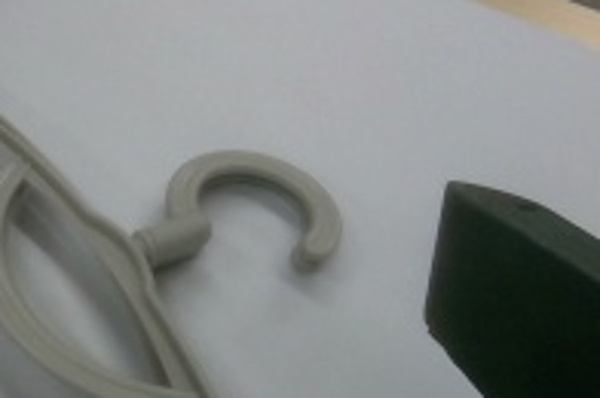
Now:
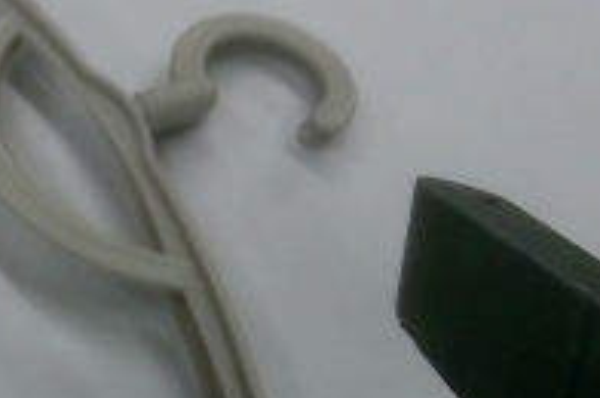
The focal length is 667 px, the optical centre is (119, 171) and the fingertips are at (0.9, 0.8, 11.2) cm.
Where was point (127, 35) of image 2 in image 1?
[124, 176]
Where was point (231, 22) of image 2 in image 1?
[220, 159]
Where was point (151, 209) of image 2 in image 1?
[155, 344]
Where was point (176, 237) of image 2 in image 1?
[180, 370]
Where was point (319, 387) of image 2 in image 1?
out of view
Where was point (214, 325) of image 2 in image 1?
out of view
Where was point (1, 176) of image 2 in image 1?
[11, 316]
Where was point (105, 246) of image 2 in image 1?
[113, 382]
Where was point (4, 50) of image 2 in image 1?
[11, 195]
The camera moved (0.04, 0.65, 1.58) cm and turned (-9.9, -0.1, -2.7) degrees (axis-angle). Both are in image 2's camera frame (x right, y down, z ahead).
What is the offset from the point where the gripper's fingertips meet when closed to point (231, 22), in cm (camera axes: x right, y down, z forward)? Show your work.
In image 1: (220, 159)
Lens distortion: small
Without the rotation = (220, 159) rotated by (9.9, 0.1, 2.7) degrees = (226, 47)
Shift in y = 47 - 22 = 25 px
Pixels from centre = 47 - 171 = -124 px
Depth = (focal length · move down - pixels from centre · move ahead) / shift = (667 · 0.65 - (-124) · 1.58) / 25 = (433.55 - (-195.92)) / 25 = 629.47 / 25 = 25.2 cm
Right of the camera = (x - centre x) · depth / focal length = (231 - 119) · 25.2 / 667 = 4.2 cm
Down from the camera = (y - centre y) · depth / focal length = (22 - 171) · 25.2 / 667 = -5.6 cm
From the fingertips = (right, down, depth) - fingertips = (4.2, -5.6, 25.2) - (0.9, 0.8, 11.2) = (3.3, -6.4, 14.0) cm
Between the fingers? no
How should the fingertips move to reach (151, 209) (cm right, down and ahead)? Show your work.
In image 1: (155, 344)
Lens distortion: small
Without the rotation = (155, 344) rotated by (9.9, 0.1, 2.7) degrees = (150, 227)
Shift in y = 227 - 209 = 18 px
Pixels from centre = 227 - 171 = 56 px
Depth = (focal length · move down - pixels from centre · move ahead) / shift = (667 · 0.65 - 56 · 1.58) / 18 = (433.55 - 88.48) / 18 = 345.07 / 18 = 19.2 cm
Right of the camera = (x - centre x) · depth / focal length = (151 - 119) · 19.2 / 667 = 0.9 cm
Down from the camera = (y - centre y) · depth / focal length = (209 - 171) · 19.2 / 667 = 1.1 cm
From the fingertips = (right, down, depth) - fingertips = (0.9, 1.1, 19.2) - (0.9, 0.8, 11.2) = (0.0, 0.3, 8.0) cm
Between the fingers? no
